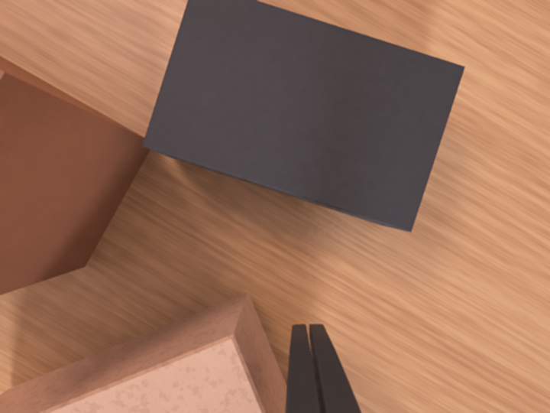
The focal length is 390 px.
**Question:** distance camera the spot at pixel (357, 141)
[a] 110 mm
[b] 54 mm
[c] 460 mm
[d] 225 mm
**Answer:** [a] 110 mm

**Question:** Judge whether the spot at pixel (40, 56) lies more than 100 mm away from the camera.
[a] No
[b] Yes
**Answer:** [b] Yes

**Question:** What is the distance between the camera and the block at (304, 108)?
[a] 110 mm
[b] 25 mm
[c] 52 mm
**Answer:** [a] 110 mm

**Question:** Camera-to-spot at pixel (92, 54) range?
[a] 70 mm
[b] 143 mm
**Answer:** [b] 143 mm

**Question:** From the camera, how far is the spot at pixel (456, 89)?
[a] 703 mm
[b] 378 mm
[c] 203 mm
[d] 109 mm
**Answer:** [d] 109 mm

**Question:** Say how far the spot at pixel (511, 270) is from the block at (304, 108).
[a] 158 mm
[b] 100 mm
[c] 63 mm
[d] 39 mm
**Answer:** [b] 100 mm

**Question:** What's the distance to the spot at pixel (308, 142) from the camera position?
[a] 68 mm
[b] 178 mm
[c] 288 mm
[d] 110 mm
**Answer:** [d] 110 mm

